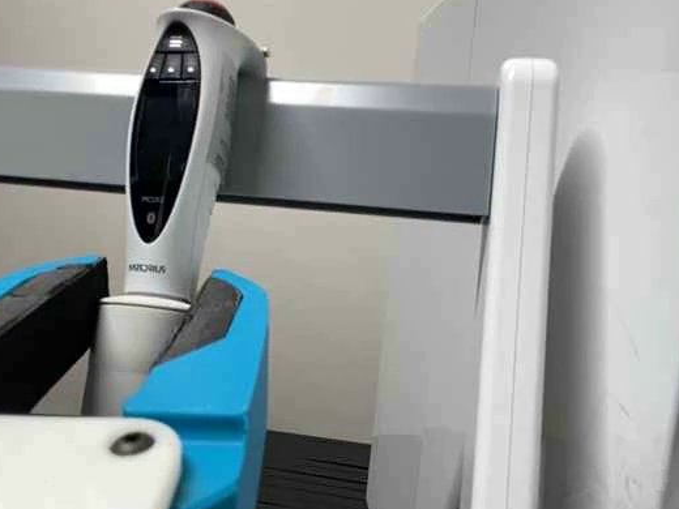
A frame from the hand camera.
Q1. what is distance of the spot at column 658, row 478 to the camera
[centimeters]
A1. 17.9 cm

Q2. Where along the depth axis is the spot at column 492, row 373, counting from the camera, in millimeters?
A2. 191 mm

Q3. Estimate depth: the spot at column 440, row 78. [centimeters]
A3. 40.7 cm

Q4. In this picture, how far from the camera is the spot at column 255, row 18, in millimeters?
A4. 910 mm

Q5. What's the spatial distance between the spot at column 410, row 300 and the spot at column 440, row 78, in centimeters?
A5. 16.4 cm

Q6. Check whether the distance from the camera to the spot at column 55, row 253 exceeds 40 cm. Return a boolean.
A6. true

